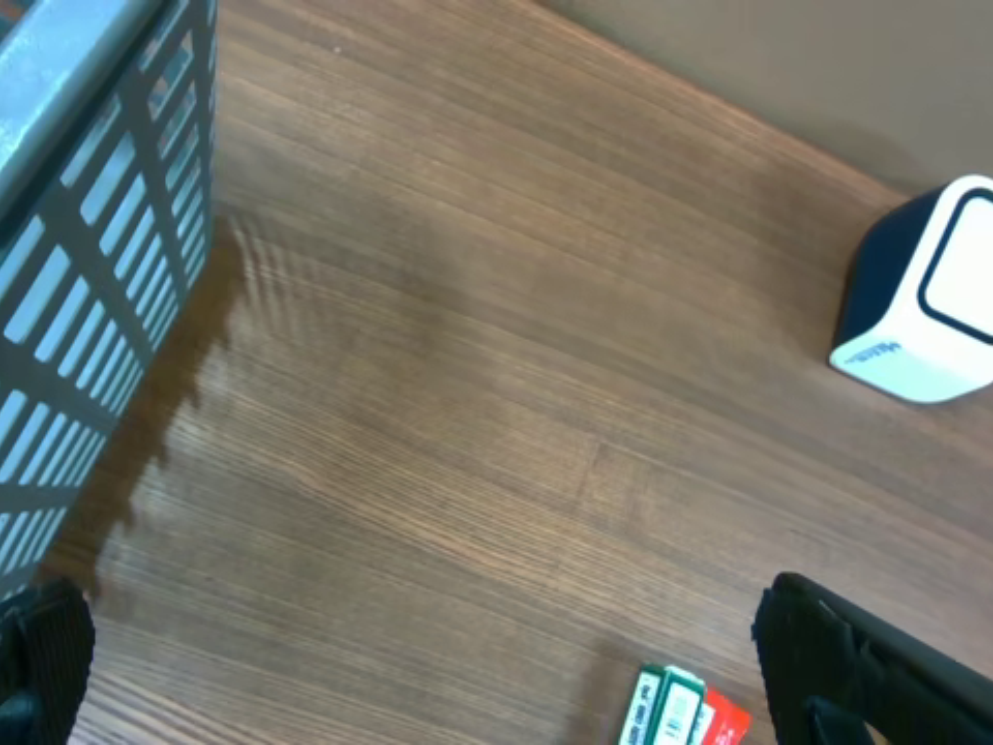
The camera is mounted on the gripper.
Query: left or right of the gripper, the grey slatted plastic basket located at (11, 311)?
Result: left
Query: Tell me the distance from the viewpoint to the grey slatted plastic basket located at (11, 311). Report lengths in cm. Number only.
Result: 15.8
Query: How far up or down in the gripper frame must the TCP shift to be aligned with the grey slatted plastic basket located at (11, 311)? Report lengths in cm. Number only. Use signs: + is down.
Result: -1.6
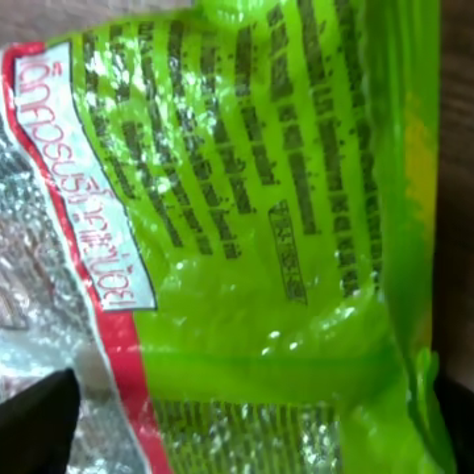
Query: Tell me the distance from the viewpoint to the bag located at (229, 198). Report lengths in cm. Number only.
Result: 7.5
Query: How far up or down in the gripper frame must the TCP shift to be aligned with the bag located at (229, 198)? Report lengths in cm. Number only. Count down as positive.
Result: -4.6
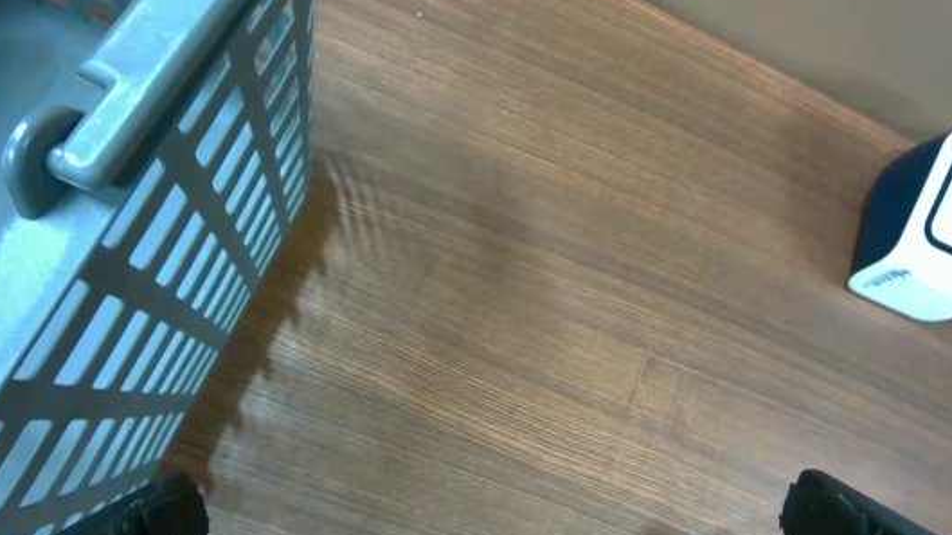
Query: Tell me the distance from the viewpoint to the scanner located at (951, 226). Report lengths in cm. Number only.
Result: 40.2
